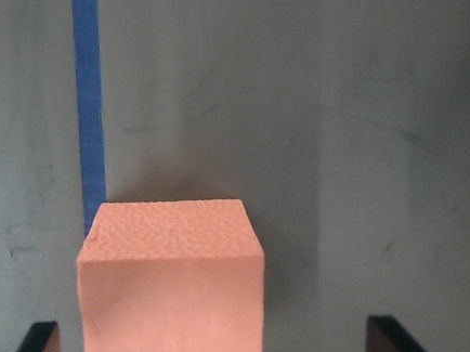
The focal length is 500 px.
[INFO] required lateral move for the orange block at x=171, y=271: left
